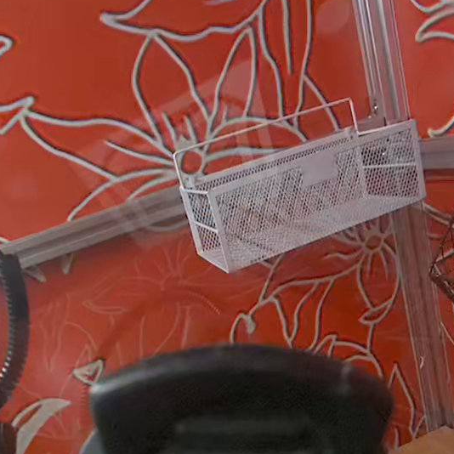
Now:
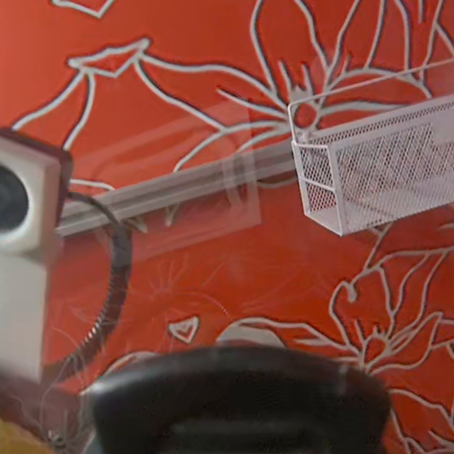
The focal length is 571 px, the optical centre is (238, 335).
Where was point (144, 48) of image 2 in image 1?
[29, 106]
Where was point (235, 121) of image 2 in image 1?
[124, 170]
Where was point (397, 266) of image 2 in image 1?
[290, 295]
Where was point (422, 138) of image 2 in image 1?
[298, 178]
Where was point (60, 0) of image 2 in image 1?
out of view
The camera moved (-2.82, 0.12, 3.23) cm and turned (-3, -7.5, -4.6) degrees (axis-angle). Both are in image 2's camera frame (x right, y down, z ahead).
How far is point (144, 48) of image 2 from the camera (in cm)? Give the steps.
Match in image 1: (29, 106)
Lens distortion: small, but non-square pixels can throw off triangulation
Estimated depth ≈ 63.8 cm
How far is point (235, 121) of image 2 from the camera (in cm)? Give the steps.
Match in image 1: (124, 170)
Lens distortion: small, but non-square pixels can throw off triangulation
Estimated depth ≈ 67.4 cm
